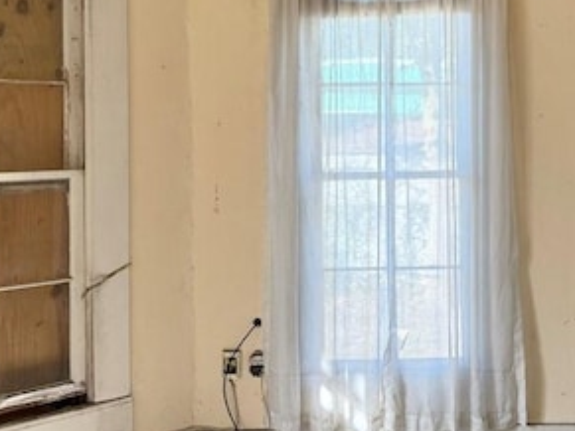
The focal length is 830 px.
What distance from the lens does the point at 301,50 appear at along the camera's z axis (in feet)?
11.5

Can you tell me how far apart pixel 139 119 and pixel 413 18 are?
1243 millimetres

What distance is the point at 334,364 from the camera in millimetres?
3650

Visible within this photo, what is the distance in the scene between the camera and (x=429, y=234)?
3557mm

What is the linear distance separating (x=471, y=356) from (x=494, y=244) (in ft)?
1.61

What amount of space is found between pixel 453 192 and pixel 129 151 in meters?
1.38

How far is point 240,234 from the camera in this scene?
3755 millimetres

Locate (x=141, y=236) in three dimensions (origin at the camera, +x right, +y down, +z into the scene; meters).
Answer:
(-0.61, 0.08, 3.68)

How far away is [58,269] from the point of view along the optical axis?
358cm

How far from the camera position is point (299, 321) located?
3.64 metres

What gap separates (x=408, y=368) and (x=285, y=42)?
149 centimetres

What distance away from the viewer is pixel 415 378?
3.61m

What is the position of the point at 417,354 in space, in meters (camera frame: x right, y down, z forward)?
(0.57, 0.60, 3.61)

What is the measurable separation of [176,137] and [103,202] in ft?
1.38

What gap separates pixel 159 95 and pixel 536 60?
5.41 ft

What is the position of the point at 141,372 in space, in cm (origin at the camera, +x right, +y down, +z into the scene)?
(-60, 65, 373)

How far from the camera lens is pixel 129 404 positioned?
12.1 ft

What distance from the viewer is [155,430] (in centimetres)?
377
